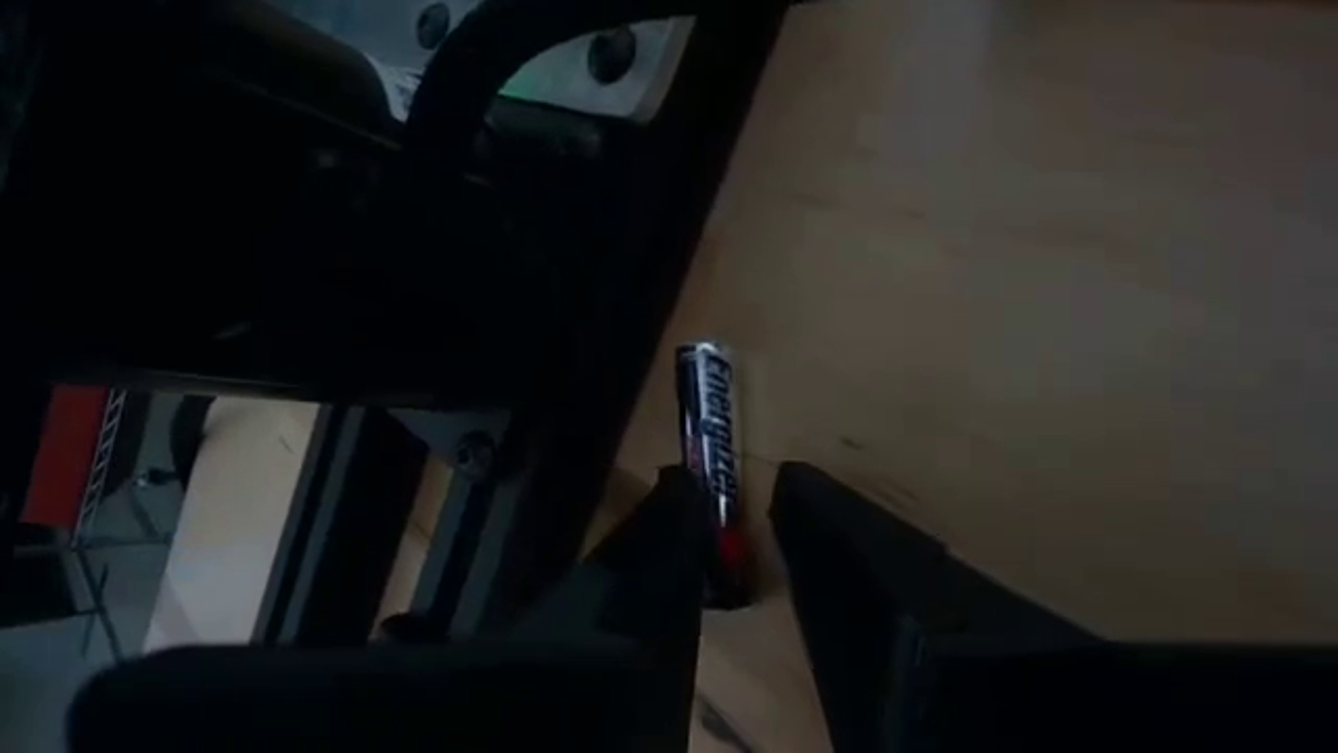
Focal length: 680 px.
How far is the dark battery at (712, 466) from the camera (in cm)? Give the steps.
Real span ≈ 4.3 cm
Endpoints: (699, 344), (729, 610)
Span in pixels = √((729 - 699)² + (610 - 344)²) = 268 px
Distance from the camera = focal length × real span / span in pixels = 680 × 4.3 / 268 = 10.9 cm
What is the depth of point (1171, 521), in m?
0.08
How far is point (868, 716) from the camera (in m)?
0.07
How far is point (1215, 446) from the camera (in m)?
0.07
